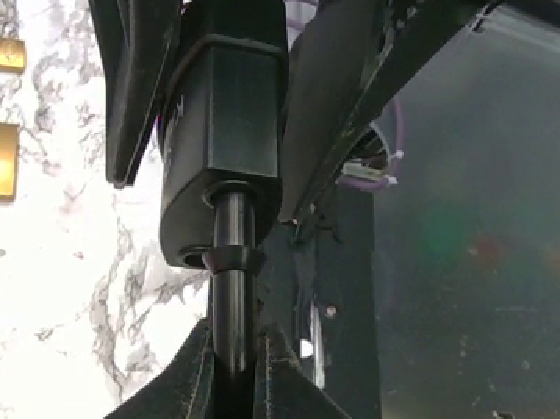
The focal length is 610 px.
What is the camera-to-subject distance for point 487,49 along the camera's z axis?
0.822 metres

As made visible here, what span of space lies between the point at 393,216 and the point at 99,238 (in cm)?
29.4

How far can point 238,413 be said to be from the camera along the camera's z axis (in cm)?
8.8

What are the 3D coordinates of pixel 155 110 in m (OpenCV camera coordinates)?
(-0.030, -0.024, 0.151)

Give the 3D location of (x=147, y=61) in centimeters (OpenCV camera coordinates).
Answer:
(-3.0, -3.3, 14.0)

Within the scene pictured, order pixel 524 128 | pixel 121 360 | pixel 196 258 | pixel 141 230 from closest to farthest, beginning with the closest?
1. pixel 196 258
2. pixel 121 360
3. pixel 141 230
4. pixel 524 128

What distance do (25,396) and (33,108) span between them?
245 mm

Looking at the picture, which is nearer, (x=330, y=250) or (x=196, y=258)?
(x=196, y=258)

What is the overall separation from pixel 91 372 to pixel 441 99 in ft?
1.679

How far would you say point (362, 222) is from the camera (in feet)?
1.988

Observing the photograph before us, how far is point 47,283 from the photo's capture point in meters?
0.462

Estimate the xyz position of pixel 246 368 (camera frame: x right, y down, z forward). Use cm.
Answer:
(-0.6, 3.0, 11.3)

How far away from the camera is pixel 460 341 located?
1.928 ft

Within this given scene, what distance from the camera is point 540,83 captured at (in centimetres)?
83.6

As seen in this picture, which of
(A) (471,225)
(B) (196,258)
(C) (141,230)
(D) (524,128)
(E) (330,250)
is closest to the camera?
(B) (196,258)

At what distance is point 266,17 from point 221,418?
90 mm

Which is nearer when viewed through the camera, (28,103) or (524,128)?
(28,103)

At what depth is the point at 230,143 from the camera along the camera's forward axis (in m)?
0.122

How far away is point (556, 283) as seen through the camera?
676 millimetres

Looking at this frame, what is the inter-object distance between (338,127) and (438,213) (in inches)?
20.14

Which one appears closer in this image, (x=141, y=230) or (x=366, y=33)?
(x=366, y=33)

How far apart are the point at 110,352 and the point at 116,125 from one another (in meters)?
0.340

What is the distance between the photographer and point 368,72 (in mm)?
159
